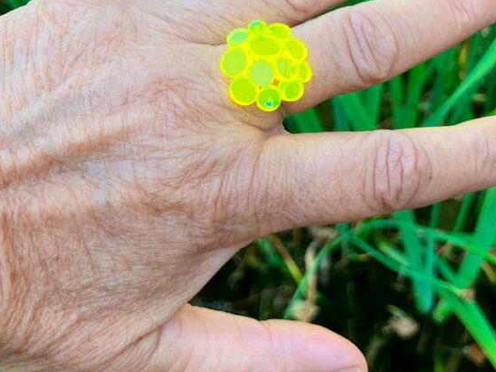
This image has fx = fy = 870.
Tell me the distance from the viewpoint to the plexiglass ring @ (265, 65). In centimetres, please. around 22.4 centimetres
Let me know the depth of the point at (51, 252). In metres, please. around 0.229 metres
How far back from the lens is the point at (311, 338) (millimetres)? around 237 millimetres
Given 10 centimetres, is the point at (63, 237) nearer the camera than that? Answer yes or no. no
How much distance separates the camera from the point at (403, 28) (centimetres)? around 23.9 centimetres
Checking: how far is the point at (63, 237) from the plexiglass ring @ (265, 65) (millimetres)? around 70 millimetres
